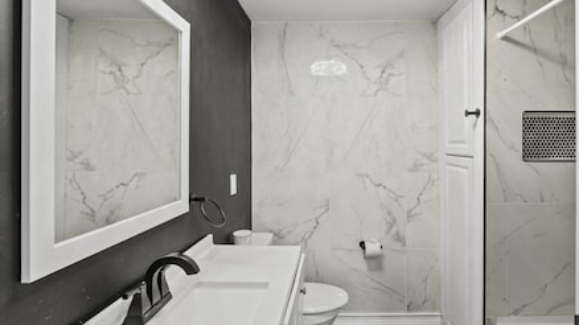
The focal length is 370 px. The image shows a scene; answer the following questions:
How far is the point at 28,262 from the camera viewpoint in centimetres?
84

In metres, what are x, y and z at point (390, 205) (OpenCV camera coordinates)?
(0.79, 0.33, 2.80)

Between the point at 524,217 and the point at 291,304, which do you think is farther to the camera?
the point at 524,217

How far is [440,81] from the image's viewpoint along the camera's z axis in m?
2.64

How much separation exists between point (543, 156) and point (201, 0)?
76.8 inches

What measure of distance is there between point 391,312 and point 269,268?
1.67 m

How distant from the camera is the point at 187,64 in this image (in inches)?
64.9

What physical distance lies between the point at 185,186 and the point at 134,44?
1.98ft

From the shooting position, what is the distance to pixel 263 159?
2935mm

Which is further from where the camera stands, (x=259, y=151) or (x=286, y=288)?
(x=259, y=151)

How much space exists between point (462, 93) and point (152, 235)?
1904 millimetres

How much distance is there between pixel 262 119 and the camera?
115 inches

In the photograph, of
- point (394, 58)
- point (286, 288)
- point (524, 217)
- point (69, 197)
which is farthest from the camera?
point (394, 58)

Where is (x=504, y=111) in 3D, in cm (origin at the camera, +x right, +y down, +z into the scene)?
(116, -27, 186)

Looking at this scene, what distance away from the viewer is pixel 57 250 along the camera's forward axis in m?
0.92

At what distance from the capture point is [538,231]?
1.86 meters

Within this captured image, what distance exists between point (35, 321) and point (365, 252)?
85.4 inches

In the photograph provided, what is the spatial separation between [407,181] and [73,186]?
228cm

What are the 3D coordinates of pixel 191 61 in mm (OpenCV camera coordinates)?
(-429, -456, 1744)

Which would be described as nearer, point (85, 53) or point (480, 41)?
point (85, 53)

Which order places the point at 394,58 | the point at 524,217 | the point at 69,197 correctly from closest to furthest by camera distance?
1. the point at 69,197
2. the point at 524,217
3. the point at 394,58

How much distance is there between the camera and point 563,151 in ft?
6.02

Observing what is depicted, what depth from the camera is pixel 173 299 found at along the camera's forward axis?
53.6 inches
